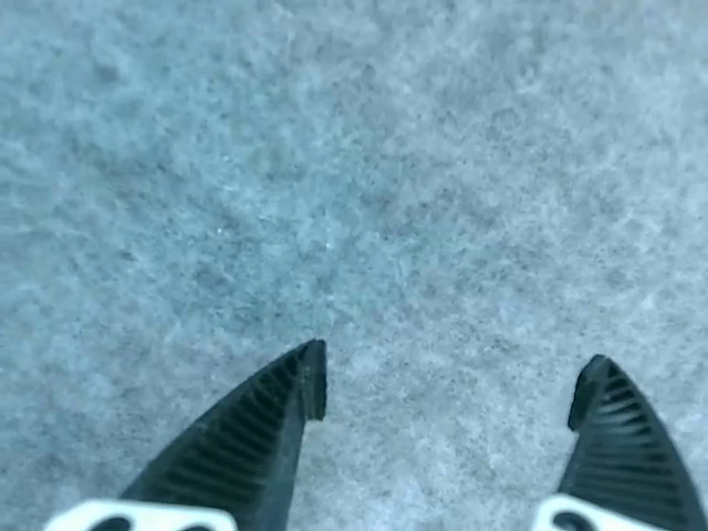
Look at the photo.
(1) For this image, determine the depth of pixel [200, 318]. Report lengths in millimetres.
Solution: About 125 millimetres
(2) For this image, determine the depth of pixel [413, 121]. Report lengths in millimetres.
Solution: About 124 millimetres
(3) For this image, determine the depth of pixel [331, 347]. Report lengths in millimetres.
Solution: About 129 millimetres
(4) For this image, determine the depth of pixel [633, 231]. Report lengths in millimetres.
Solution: About 132 millimetres
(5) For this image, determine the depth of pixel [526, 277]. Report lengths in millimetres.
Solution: About 131 millimetres
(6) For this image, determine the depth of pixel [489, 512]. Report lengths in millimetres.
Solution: About 138 millimetres
